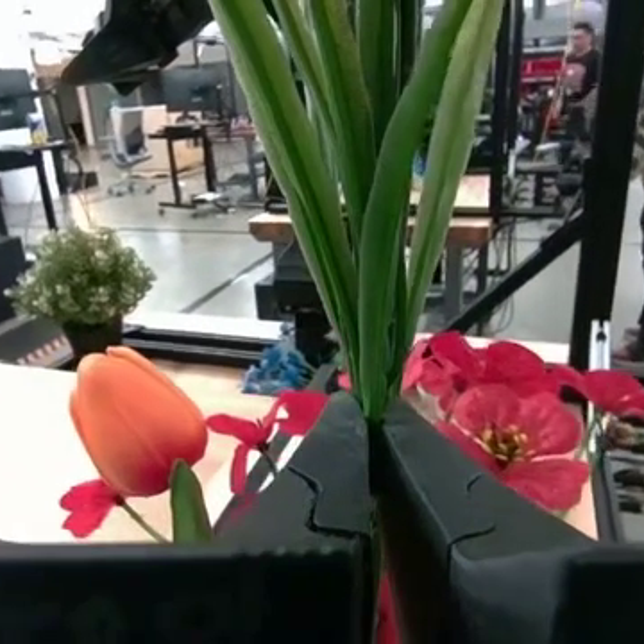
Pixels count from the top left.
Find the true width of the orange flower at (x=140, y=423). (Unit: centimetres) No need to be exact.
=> 4 cm
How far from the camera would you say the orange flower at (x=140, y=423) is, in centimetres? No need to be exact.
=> 15 cm
